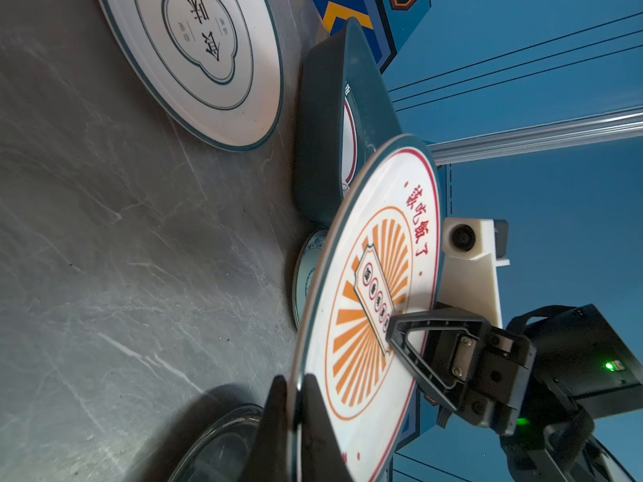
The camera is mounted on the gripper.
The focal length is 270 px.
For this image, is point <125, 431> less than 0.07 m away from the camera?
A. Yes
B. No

B

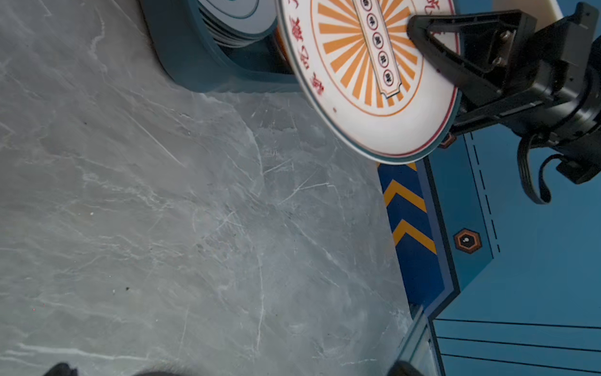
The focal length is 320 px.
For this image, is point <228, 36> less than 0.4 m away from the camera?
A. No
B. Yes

B

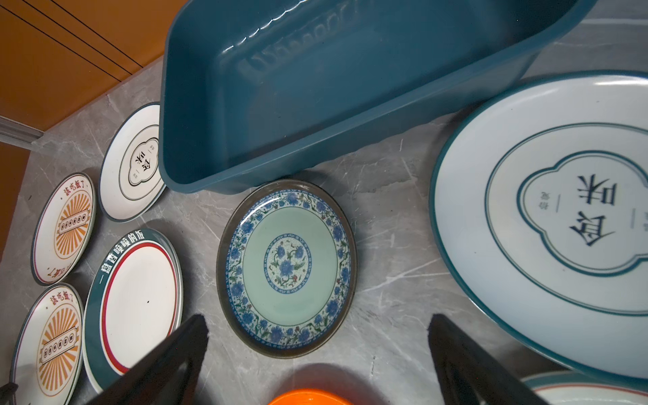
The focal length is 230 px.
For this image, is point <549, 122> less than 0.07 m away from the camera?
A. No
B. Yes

A

